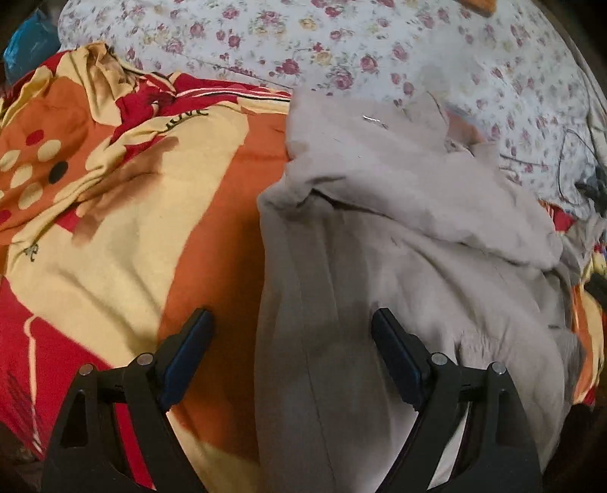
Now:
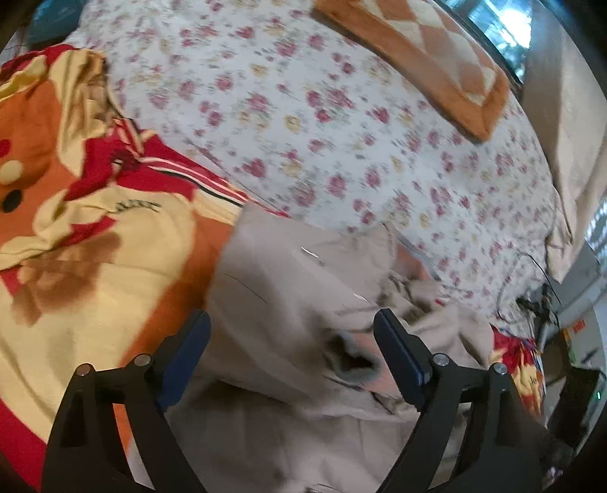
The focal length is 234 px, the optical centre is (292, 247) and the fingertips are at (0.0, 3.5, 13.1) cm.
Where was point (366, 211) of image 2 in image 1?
[405, 82]
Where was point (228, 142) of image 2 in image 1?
[254, 54]
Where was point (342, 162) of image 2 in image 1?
[366, 44]
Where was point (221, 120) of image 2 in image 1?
[240, 40]
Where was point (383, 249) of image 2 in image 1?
[435, 114]
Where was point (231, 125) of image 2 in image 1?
[252, 40]
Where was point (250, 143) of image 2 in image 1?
[275, 49]
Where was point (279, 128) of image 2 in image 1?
[297, 30]
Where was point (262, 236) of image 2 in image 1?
[321, 109]
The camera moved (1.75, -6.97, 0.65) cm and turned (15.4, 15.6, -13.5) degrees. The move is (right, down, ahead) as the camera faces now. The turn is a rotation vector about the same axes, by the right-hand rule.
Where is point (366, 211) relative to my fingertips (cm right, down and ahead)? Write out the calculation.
Match in image 1: (405, 82)
Lens distortion: too large to triangulate
Depth: about 32.5 cm
Right of the camera: about 10.7 cm
Down from the camera: about -5.4 cm
From the fingertips = (right, down, depth) - fingertips = (10.7, -5.4, 32.5) - (0.0, 3.5, 13.1) = (10.7, -8.9, 19.4) cm
Between the fingers? no
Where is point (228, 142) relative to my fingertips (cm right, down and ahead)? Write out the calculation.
Match in image 1: (254, 54)
Lens distortion: too large to triangulate
Depth: about 28.0 cm
Right of the camera: about -8.6 cm
Down from the camera: about -14.0 cm
From the fingertips = (right, down, depth) - fingertips = (-8.6, -14.0, 28.0) - (0.0, 3.5, 13.1) = (-8.6, -17.5, 14.9) cm
Between the fingers? no
